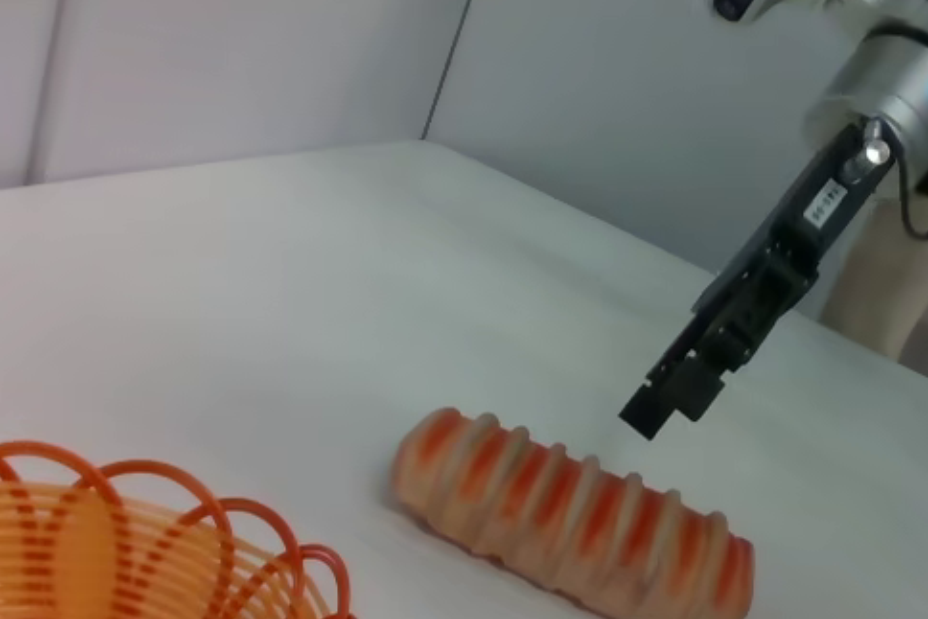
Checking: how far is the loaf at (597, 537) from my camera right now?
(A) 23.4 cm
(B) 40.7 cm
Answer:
B
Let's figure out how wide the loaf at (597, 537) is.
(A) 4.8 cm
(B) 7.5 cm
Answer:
A
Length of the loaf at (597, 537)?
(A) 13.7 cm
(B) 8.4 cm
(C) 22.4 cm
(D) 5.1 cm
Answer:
A
